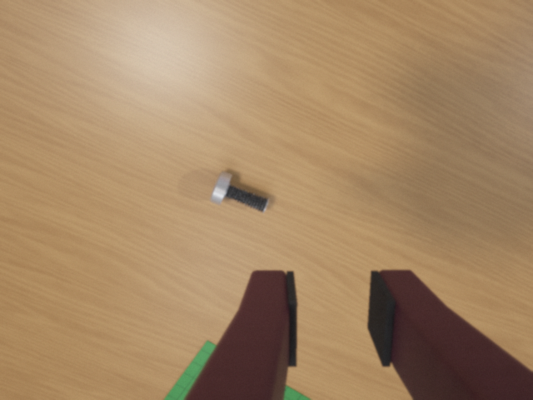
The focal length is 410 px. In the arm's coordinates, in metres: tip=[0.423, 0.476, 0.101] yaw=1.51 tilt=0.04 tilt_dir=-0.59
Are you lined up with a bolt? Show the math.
Bolt: at (233, 192)
Going straight down, the gripper lands at: (299, 157)
Error right in the image ≈ -0.044 m
Error up in the image ≈ -0.020 m
Image right, in the arm's axes = (cos(yaw), sin(yaw)) = (cos(1.51), sin(1.51)) = (0.061, 0.998)
Image up, in the arm's axes = (-sin(yaw), cos(yaw)) = (-0.998, 0.061)
Move = error right × image right + error up × image up = -0.044 × (0.061, 0.998) + (-0.020) × (-0.998, 0.061) = (0.017, -0.045) m
Target = tip + move = (0.423, 0.476) + (0.017, -0.045) = (0.440, 0.431) m
Length of the move = √(0.017² + (-0.045)²) = 0.048 m
Lined up (within 0.02 m)? 0.048 ≥ 0.02, so no
